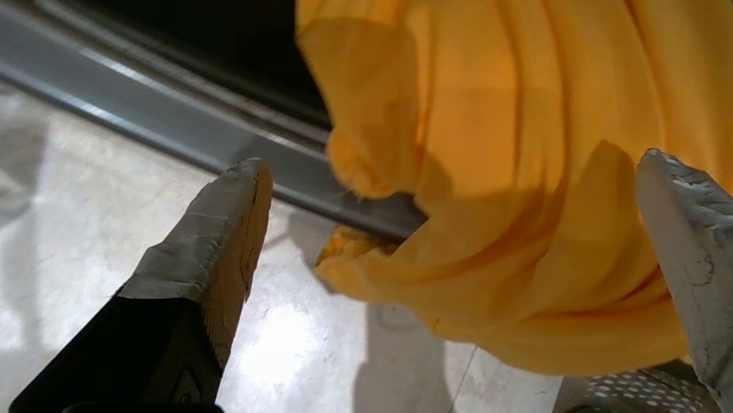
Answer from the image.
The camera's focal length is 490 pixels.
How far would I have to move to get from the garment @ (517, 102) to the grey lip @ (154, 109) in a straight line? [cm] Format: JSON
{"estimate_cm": 20.5}
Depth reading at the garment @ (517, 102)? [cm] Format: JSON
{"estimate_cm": 14.7}
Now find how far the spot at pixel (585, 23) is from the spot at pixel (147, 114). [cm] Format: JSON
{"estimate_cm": 22.7}
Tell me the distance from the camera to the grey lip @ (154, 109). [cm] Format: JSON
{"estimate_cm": 27.3}
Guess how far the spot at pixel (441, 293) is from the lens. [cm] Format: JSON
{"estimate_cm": 20.6}
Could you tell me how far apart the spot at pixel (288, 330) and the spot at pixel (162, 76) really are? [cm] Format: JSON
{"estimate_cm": 37.0}
